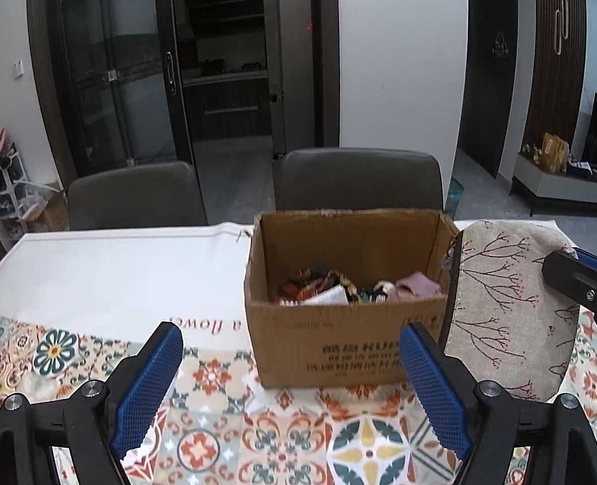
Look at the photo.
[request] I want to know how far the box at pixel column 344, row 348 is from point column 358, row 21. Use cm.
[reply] I'd say 125.4 centimeters.
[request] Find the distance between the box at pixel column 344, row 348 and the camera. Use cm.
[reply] I'd say 27.7 centimeters.
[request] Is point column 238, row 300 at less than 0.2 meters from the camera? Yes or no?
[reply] no
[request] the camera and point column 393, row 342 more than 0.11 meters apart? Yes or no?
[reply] yes
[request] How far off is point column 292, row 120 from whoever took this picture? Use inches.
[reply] 58.8 inches from the camera.
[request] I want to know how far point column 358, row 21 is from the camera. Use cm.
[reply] Estimated at 101.4 centimeters.
